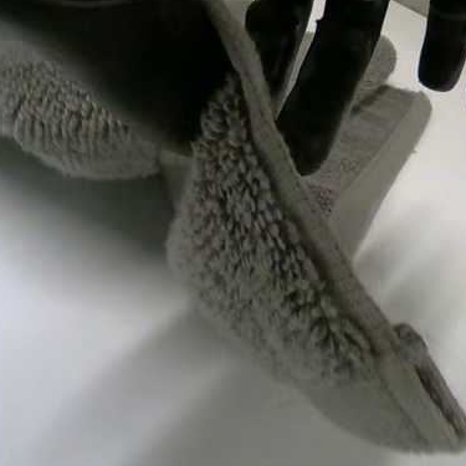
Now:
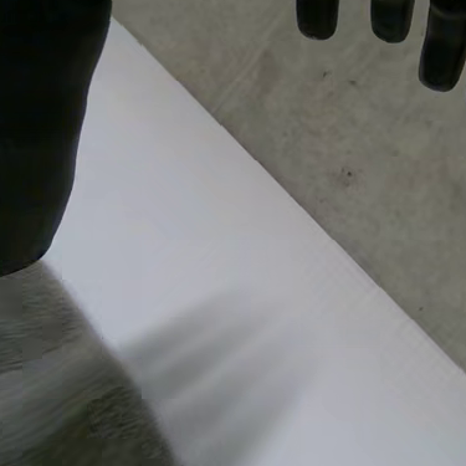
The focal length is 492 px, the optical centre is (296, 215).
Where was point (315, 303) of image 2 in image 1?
out of view
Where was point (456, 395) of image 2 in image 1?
out of view
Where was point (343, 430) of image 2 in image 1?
out of view
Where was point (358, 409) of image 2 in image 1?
out of view
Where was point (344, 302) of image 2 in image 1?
out of view
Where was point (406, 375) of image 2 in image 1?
out of view
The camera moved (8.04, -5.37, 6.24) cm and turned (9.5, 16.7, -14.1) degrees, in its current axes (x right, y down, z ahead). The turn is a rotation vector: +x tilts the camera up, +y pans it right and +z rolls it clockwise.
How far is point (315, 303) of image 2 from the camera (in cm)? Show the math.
Same point in image 1: out of view, so can't triangulate
Depth ≈ 52.0 cm
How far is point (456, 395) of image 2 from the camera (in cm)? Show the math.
Same point in image 1: out of view, so can't triangulate
Depth ≈ 56.7 cm
